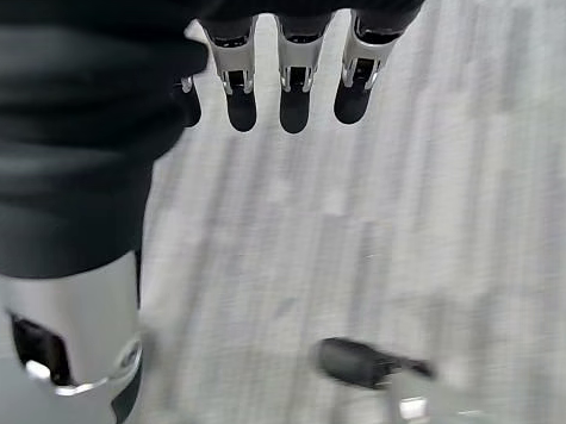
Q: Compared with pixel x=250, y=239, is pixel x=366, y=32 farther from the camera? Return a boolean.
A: False
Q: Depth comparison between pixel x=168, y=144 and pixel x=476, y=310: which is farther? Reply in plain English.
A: Comparing how far pixel x=168, y=144 and pixel x=476, y=310 are from the camera, the farther is pixel x=476, y=310.
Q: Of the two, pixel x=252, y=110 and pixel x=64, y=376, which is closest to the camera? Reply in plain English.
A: Out of pixel x=252, y=110 and pixel x=64, y=376, closest to the camera is pixel x=64, y=376.
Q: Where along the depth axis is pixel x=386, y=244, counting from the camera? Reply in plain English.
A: In this image, the depth of pixel x=386, y=244 is roughly 64.4 cm.
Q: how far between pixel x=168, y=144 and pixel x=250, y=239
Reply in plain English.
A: The vector from pixel x=168, y=144 to pixel x=250, y=239 has a length of 60.9 cm.
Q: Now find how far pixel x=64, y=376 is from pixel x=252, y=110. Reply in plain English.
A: As the crow flies, pixel x=252, y=110 to pixel x=64, y=376 is 14.4 cm.
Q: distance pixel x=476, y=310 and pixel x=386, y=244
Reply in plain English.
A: Taking depth into account, pixel x=476, y=310 and pixel x=386, y=244 are 16.4 cm apart.
